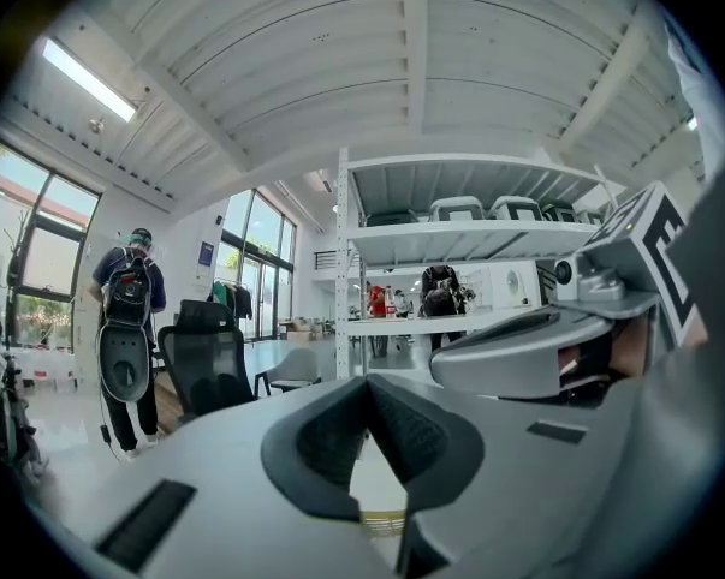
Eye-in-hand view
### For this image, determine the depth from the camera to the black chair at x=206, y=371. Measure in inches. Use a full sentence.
The z-distance from the camera to the black chair at x=206, y=371 is 28.0 inches.

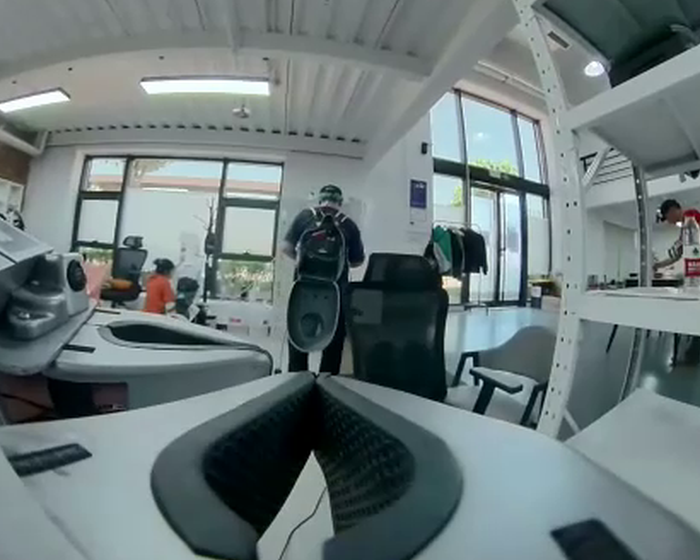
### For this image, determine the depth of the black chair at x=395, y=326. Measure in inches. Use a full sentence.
The z-distance from the camera to the black chair at x=395, y=326 is 45.9 inches.

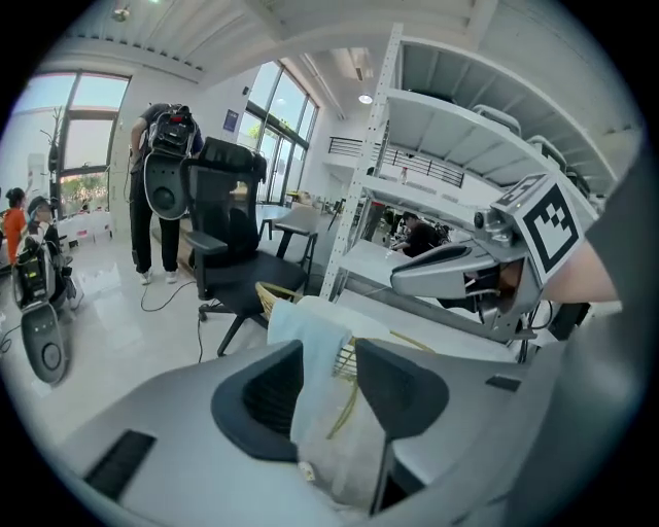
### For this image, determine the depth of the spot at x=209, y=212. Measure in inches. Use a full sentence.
The z-distance from the camera to the spot at x=209, y=212 is 27.3 inches.

